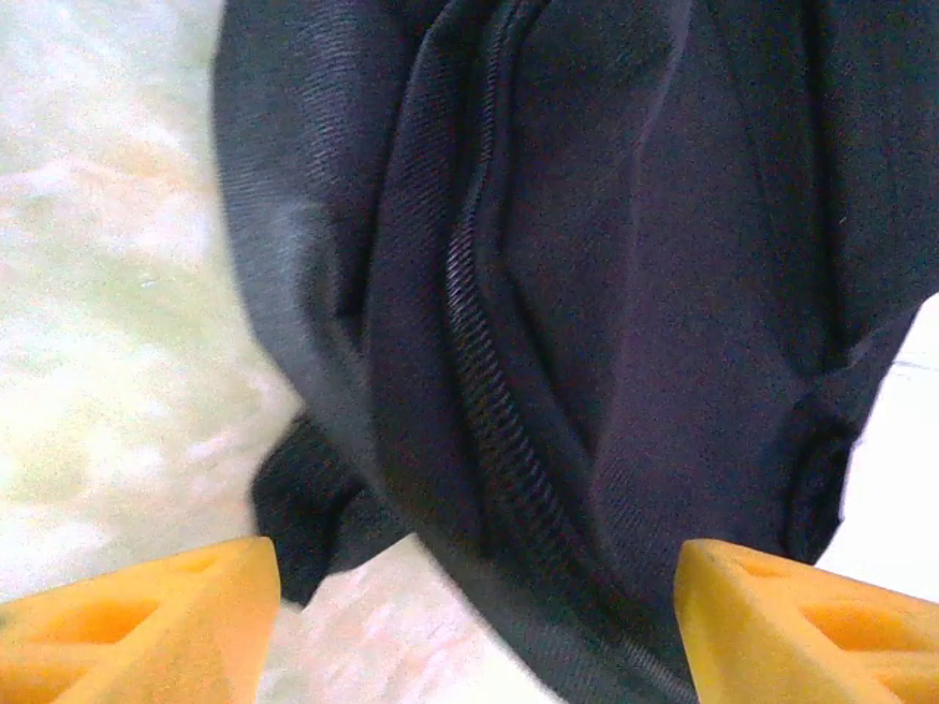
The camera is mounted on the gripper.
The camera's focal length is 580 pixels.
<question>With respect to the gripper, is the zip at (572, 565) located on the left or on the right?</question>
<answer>Right</answer>
